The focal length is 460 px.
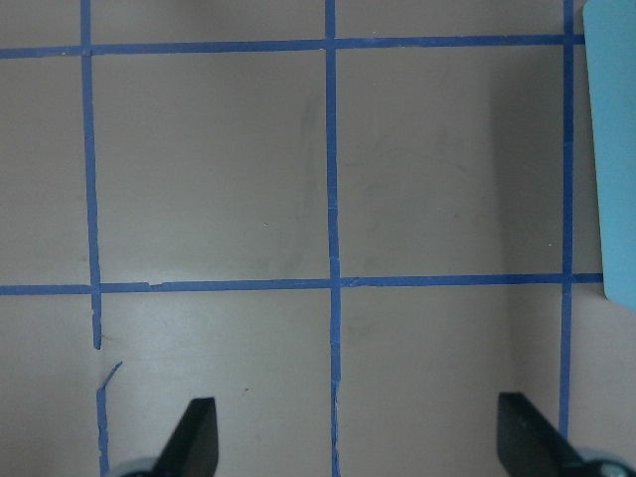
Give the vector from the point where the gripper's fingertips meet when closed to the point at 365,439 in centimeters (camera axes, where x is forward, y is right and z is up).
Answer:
(33.0, 3.6, -15.6)

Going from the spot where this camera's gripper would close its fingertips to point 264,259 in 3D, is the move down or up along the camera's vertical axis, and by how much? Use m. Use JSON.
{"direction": "up", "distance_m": 0.036}

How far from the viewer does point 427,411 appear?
19.20 inches

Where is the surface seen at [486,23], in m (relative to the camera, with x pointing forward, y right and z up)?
(0.456, 0.164, 0.213)

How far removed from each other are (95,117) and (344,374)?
1.194 ft

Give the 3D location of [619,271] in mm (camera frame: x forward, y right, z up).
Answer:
(452, 294, -33)

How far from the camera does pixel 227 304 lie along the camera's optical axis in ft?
1.570

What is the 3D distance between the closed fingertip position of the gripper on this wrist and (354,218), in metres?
0.322

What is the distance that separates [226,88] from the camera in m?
0.461

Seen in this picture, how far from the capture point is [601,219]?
18.33 inches

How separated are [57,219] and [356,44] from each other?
350 mm

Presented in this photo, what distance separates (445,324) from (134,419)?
0.343 m

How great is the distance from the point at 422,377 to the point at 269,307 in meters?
0.176

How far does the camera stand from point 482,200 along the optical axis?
1.542 feet

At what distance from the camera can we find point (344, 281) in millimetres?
477

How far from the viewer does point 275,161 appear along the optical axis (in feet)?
1.532

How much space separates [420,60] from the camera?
18.07 inches

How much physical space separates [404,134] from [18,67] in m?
0.393

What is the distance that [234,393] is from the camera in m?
0.486

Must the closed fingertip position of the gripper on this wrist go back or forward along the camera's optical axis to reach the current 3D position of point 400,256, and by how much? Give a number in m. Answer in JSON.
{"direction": "forward", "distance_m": 0.314}

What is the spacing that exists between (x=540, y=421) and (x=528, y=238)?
385mm

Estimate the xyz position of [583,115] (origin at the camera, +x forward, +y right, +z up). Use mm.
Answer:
(463, 265, 124)

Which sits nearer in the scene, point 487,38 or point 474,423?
point 487,38
